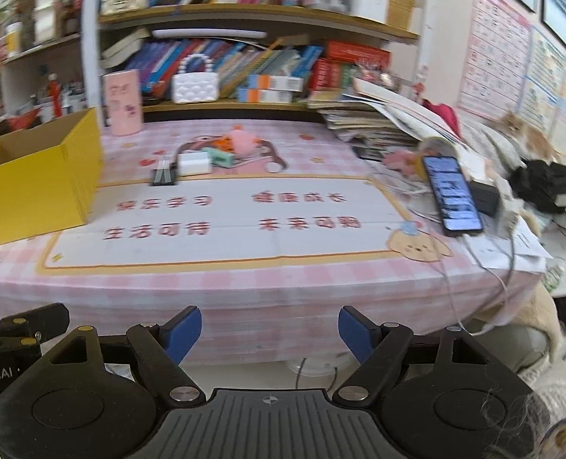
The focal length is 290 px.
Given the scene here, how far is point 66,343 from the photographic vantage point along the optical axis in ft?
0.21

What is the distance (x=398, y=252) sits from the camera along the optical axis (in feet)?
1.12

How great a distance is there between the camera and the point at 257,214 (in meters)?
0.37

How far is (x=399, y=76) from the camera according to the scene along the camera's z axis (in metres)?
0.78

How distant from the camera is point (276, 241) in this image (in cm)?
33.3

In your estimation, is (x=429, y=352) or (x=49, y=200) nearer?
(x=429, y=352)

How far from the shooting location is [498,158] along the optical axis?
0.94 metres

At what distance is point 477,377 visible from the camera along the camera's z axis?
5.4cm

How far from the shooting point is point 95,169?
1.304 feet

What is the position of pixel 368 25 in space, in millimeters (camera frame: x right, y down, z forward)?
(245, -574, 631)

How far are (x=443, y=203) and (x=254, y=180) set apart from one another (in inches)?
11.94

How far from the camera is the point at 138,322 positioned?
268 millimetres

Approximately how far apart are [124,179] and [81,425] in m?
0.46

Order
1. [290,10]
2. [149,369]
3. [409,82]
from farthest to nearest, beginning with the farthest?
[409,82], [290,10], [149,369]

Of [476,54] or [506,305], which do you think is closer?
[506,305]

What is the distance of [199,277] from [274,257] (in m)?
0.08

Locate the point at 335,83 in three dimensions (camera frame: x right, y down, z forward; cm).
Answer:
(17.4, -47.6, 83.9)

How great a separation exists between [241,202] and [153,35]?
64.9cm

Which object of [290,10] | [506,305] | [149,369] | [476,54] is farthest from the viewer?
[476,54]

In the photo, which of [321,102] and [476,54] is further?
[476,54]

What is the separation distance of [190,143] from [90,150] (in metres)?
0.23

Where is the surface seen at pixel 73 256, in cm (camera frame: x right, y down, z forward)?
(-24.6, 2.9, 27.1)

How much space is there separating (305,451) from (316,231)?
12.62 inches
